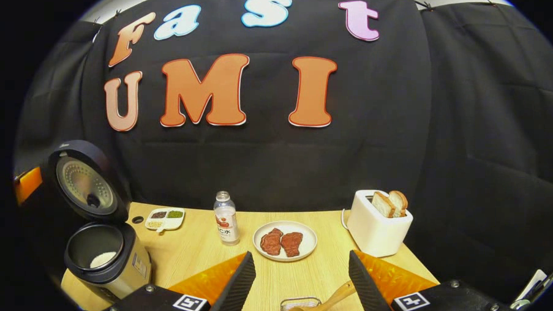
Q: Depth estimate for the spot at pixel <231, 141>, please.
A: I'd estimate 69.4 centimetres.
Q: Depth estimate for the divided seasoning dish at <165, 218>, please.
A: I'd estimate 60.6 centimetres.
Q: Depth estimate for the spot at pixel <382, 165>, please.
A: I'd estimate 70.8 centimetres.
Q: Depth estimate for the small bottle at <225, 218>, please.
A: I'd estimate 48.8 centimetres.
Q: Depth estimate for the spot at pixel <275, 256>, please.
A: I'd estimate 44.4 centimetres.
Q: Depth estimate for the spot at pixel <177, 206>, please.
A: I'd estimate 77.1 centimetres.
